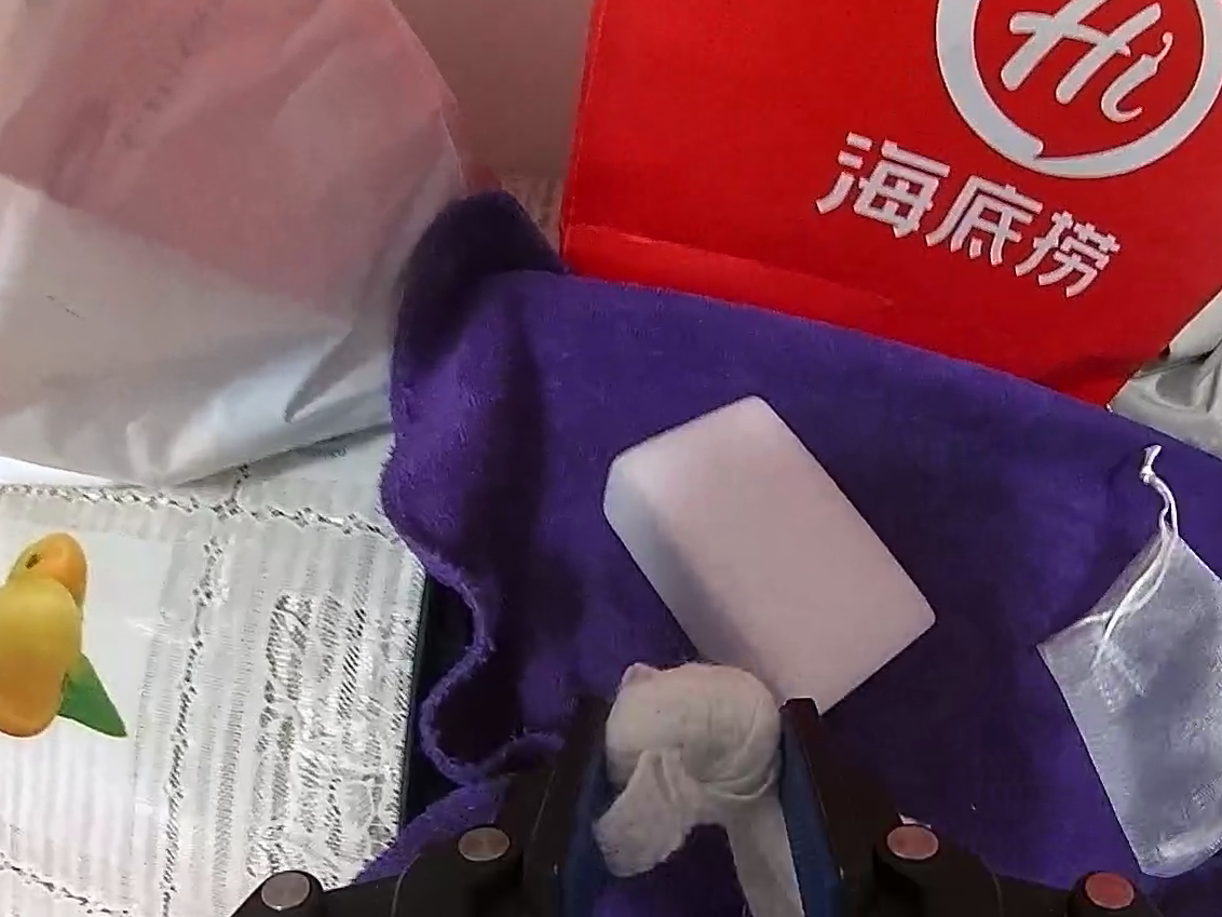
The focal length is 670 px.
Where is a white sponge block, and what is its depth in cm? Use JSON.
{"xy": [727, 513], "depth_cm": 16.2}
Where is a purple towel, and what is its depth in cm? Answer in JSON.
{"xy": [1008, 498], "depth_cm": 23.1}
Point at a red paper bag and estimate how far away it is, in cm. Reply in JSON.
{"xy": [973, 79], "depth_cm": 11.9}
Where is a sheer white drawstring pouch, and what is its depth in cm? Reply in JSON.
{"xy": [1146, 678], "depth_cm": 19.1}
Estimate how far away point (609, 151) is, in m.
0.149
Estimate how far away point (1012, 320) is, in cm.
19.3
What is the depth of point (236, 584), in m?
0.152
